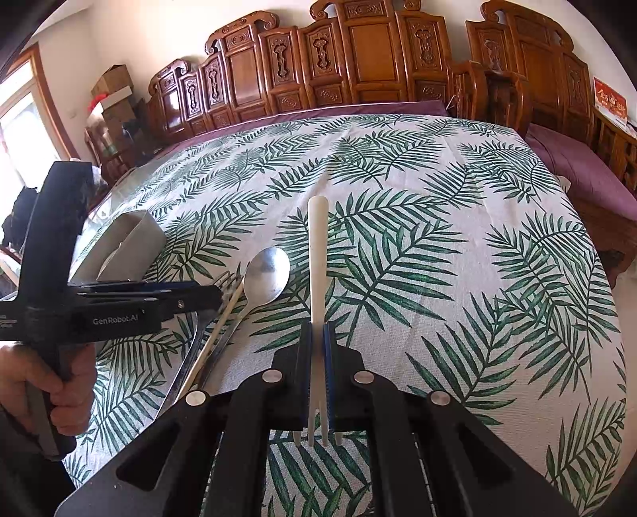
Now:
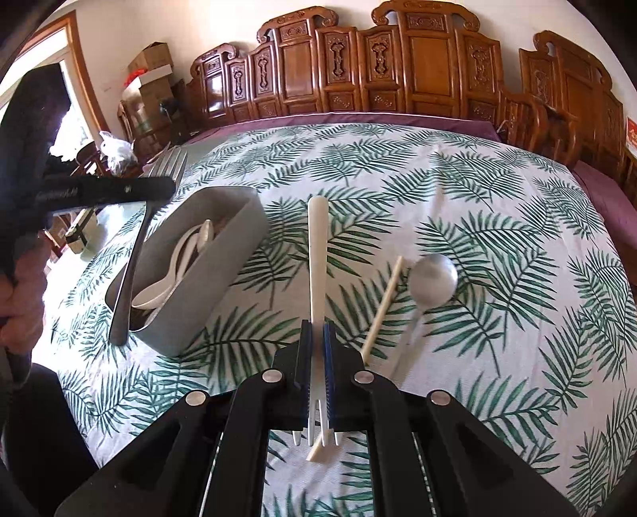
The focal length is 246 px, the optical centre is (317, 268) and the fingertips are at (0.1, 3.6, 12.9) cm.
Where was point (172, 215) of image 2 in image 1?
[97, 243]
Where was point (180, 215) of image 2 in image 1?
[105, 241]
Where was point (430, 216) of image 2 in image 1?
[300, 207]
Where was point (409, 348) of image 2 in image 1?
[231, 348]
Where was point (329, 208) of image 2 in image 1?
[213, 216]
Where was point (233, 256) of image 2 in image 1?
[130, 271]
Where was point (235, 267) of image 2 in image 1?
[134, 279]
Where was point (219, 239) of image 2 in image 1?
[112, 260]
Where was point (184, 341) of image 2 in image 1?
[98, 343]
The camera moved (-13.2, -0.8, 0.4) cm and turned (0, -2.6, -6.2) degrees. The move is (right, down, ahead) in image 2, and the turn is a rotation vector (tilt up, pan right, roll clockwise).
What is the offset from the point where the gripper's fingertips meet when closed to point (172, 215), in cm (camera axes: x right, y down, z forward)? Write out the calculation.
Same point in image 1: (97, 243)
Lens distortion: too large to triangulate
Depth ≈ 27.8 cm
Right of the camera ≈ -19.0 cm
Down from the camera ≈ -7.0 cm
Offset = (right, down, depth) − fingertips = (-19.0, -7.0, 27.8) − (0.1, 3.6, 12.9) = (-19.1, -10.6, 14.9) cm
Between the fingers? no
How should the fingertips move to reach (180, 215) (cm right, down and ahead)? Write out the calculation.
Same point in image 1: (105, 241)
Lens distortion: too large to triangulate
Depth ≈ 28.9 cm
Right of the camera ≈ -18.3 cm
Down from the camera ≈ -7.1 cm
Offset = (right, down, depth) − fingertips = (-18.3, -7.1, 28.9) − (0.1, 3.6, 12.9) = (-18.4, -10.7, 16.0) cm
Between the fingers? no
